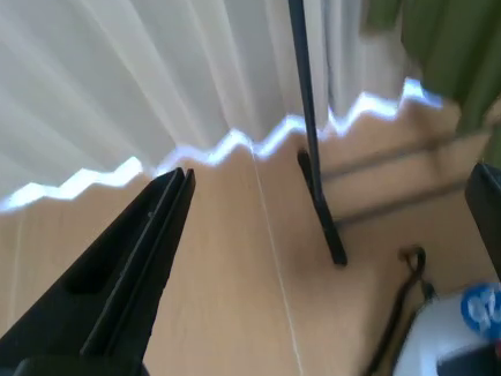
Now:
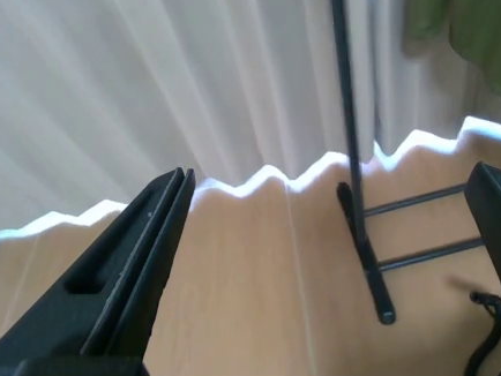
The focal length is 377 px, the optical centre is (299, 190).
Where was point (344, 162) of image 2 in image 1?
[302, 129]
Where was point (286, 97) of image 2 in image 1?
[251, 82]
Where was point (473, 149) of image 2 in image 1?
[411, 114]
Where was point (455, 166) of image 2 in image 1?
[395, 130]
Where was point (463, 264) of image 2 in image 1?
[399, 217]
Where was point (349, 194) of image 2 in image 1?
[308, 161]
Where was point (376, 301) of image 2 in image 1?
[333, 254]
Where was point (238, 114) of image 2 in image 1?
[206, 96]
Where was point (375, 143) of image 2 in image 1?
[329, 109]
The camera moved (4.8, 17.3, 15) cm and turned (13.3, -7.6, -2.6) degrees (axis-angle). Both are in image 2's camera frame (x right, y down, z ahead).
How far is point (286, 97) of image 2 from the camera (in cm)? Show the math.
Match in image 1: (251, 82)
Lens distortion: small
Without the rotation = (251, 82) rotated by (-13.3, 7.6, 2.6) degrees = (305, 172)
Shift in y = 172 − 97 = 75 px
Pixels from centre = 172 − 190 = -18 px
Depth = (focal length × move down − pixels from centre × move ahead) / shift = (377 × 17.3 − (-18) × 15) / 75 = (6522.1 − (-270)) / 75 = 6792.1 / 75 = 90.6 cm
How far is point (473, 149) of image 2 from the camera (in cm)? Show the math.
Match in image 1: (411, 114)
Lens distortion: small
Without the rotation = (411, 114) rotated by (-13.3, 7.6, 2.6) degrees = (467, 208)
Shift in y = 208 − 149 = 59 px
Pixels from centre = 208 − 190 = 18 px
Depth = (focal length × move down − pixels from centre × move ahead) / shift = (377 × 17.3 − 18 × 15) / 59 = (6522.1 − 270) / 59 = 6252.1 / 59 = 106.0 cm
